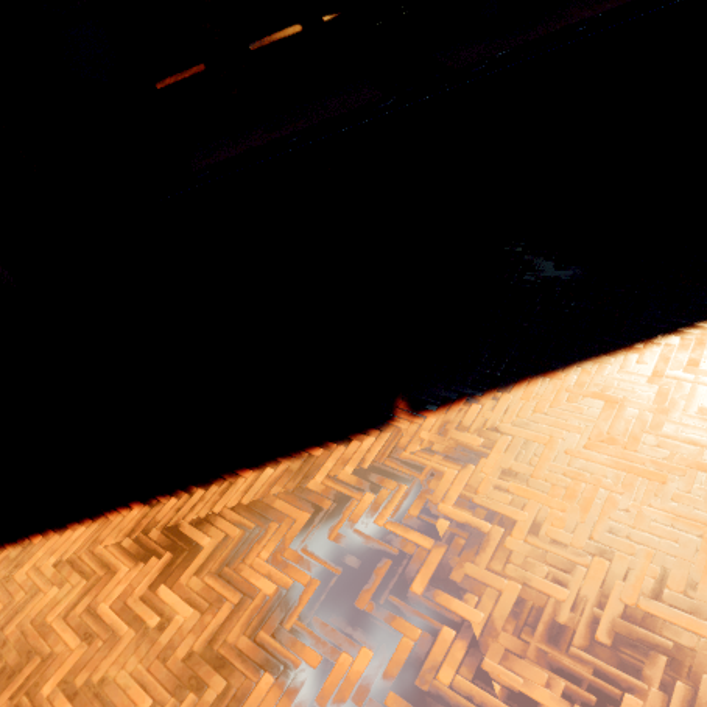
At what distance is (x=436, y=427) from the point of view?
147 inches

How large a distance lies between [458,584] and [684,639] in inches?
42.4

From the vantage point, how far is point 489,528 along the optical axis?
303 cm

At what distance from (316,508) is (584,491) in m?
1.73

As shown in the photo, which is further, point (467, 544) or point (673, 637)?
point (467, 544)

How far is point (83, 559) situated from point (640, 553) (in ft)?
12.4

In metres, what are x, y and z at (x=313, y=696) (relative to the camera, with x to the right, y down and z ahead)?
(-0.22, 1.89, 2.52)

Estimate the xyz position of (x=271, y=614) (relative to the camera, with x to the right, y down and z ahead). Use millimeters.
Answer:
(-511, 1642, 2922)

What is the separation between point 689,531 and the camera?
2764mm

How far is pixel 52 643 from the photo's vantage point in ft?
10.2

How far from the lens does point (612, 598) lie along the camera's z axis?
2.58 meters

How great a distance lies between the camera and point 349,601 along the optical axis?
9.43 ft

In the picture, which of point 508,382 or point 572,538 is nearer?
point 572,538

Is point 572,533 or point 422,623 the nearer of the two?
point 422,623

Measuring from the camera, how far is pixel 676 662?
2.32 meters

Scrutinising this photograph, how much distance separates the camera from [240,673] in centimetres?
269

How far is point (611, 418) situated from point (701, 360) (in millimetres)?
787

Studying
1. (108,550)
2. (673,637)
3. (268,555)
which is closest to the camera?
(673,637)

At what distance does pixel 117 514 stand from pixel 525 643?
3132 millimetres

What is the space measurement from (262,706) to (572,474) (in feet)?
7.59

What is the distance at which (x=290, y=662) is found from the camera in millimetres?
2680

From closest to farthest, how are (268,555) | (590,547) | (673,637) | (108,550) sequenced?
(673,637), (590,547), (268,555), (108,550)

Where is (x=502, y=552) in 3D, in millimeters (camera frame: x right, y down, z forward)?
(877, 1193, 2904)
